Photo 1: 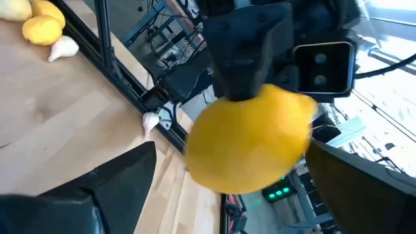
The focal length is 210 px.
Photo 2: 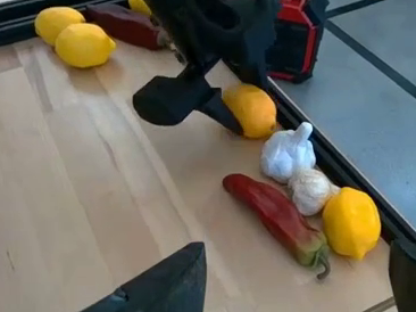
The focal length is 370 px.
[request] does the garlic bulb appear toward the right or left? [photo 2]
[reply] right
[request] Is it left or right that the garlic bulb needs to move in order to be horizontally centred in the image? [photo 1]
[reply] right
